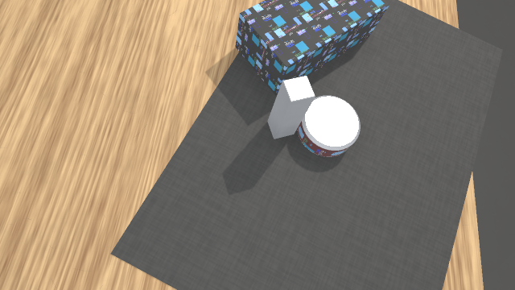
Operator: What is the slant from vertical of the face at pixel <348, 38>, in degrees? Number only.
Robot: 0
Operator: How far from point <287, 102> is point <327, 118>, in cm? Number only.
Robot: 10
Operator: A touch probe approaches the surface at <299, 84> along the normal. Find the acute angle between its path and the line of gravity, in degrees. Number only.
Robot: 0
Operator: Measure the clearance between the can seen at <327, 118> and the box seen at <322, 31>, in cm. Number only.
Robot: 4
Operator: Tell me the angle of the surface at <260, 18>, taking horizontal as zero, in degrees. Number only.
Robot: 0
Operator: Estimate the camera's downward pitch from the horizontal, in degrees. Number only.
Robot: 67
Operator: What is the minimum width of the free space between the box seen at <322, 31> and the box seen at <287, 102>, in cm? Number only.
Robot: 4
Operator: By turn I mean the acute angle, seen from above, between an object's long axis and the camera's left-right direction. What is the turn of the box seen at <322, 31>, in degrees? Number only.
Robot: 37
